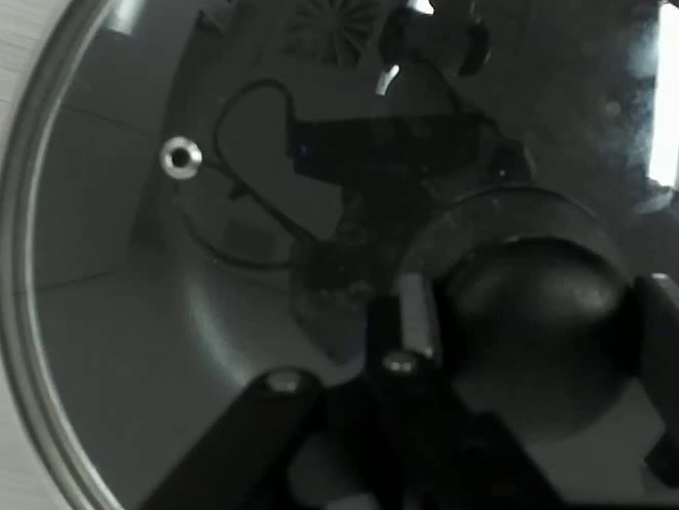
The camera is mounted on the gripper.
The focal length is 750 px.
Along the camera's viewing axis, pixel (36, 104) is 20.3 cm out.
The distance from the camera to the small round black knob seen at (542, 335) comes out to 15.3 cm.
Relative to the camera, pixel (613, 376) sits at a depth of 15.5 cm.
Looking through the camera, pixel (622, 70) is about 20.1 cm away.
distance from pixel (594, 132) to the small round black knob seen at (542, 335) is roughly 7.7 cm
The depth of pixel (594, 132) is 20.3 cm.
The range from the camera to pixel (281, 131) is 20.3 cm.
